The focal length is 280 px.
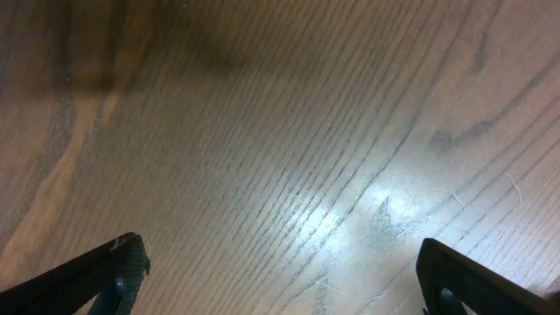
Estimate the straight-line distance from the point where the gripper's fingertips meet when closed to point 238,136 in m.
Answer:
0.10

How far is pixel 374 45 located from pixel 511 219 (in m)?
0.18

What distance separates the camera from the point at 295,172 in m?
0.19

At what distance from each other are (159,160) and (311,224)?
109 millimetres

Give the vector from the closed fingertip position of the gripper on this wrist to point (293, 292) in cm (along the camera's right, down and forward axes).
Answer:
(1.2, 6.9, 12.0)

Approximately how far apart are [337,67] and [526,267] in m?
0.23

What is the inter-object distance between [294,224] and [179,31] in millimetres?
140

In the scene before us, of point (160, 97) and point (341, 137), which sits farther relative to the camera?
point (341, 137)

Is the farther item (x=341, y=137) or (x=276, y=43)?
(x=341, y=137)

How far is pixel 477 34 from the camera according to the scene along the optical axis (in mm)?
174

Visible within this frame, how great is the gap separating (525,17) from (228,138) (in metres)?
0.20

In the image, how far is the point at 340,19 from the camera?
0.16 metres

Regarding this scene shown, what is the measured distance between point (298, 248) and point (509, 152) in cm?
16.6

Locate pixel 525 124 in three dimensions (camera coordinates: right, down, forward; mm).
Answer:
(173, -22, 196)

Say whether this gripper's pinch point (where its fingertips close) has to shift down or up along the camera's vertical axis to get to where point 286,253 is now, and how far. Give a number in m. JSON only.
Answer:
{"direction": "down", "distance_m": 0.035}

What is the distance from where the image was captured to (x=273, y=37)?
161mm

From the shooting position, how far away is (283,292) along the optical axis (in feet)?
0.70

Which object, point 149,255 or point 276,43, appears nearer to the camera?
point 276,43

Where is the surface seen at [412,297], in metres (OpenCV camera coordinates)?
(0.111, 0.115, 0.230)

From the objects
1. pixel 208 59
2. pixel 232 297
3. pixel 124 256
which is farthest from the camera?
pixel 232 297

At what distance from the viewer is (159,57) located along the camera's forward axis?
15.7 cm

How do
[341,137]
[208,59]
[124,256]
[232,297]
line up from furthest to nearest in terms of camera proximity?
[232,297] → [341,137] → [208,59] → [124,256]

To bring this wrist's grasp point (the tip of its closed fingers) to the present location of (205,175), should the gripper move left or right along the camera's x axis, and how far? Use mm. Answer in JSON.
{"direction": "left", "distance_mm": 46}

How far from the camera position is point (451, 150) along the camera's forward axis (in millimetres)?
195

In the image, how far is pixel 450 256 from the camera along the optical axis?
7.8 cm

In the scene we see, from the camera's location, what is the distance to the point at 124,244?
85mm

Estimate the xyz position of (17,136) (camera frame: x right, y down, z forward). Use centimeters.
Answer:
(-14.8, -1.1, 16.0)
